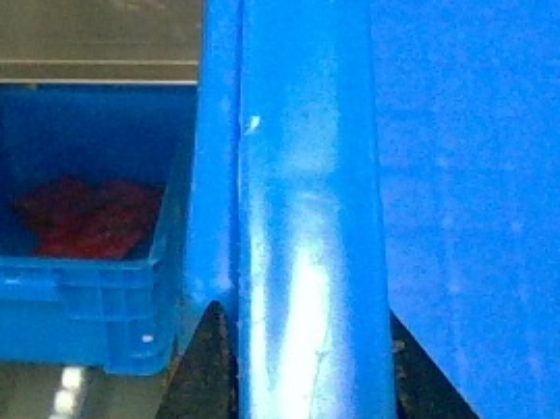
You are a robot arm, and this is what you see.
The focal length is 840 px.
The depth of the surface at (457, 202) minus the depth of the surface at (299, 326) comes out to nineteen centimetres.
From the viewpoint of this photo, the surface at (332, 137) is nine centimetres away.
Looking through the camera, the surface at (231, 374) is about nine centimetres away.
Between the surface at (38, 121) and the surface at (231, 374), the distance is one hundred twenty-one centimetres.
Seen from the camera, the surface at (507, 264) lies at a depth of twenty-six centimetres.
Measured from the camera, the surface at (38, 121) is one hundred twenty-four centimetres away.
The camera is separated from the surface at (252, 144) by nine centimetres.
